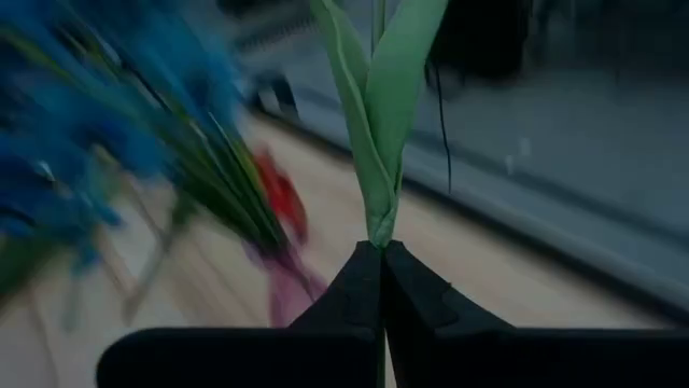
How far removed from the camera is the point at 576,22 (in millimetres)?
1948

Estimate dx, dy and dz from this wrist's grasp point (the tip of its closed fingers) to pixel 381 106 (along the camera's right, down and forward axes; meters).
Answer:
(0.001, -0.048, 0.008)

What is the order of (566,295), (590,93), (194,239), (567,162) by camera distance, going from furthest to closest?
(590,93), (567,162), (194,239), (566,295)

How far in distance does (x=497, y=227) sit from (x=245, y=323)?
267 mm

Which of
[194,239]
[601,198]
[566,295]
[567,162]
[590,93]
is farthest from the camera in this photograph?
[590,93]

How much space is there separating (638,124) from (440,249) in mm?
1852

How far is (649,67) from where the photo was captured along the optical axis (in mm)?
1876

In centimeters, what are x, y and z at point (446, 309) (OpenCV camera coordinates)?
(1.8, 2.1, 6.4)

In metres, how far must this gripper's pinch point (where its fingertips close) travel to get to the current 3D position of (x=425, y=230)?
0.281

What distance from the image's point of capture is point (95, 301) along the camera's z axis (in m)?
0.377

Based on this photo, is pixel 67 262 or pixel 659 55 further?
pixel 659 55

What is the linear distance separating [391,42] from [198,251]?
36.6cm

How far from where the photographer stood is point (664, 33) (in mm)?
1881

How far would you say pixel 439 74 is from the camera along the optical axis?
224.4cm

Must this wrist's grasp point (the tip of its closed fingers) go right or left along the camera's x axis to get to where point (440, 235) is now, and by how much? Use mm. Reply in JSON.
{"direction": "right", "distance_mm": 87}

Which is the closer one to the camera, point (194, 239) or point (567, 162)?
point (194, 239)

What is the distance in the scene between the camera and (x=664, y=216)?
50.56 inches

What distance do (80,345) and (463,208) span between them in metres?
0.414

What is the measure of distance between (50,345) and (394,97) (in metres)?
0.430

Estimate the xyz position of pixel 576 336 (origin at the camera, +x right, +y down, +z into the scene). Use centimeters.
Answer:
(2.3, 1.4, 3.5)

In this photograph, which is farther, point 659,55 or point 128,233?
point 659,55

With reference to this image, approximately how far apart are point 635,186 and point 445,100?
102.0cm

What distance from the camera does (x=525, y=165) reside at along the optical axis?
1.578 metres

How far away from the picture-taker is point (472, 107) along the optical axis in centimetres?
195.4

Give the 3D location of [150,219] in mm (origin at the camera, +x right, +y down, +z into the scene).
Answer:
(-262, 31, 460)

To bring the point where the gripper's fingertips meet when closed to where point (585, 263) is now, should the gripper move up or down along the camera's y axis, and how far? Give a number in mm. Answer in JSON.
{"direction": "down", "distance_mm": 42}

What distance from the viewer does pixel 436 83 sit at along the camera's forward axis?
2216 millimetres
